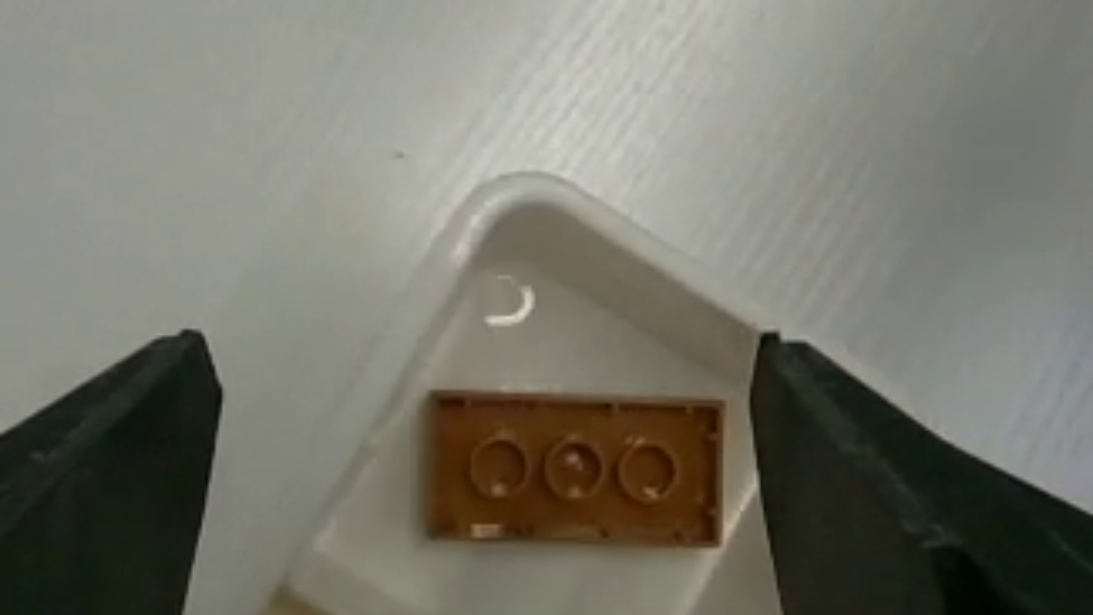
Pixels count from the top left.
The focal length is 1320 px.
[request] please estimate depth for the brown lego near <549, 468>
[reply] 27.8 cm or so.
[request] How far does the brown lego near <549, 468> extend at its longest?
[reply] Best guess, 6.2 cm.
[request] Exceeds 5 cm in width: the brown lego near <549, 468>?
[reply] No.
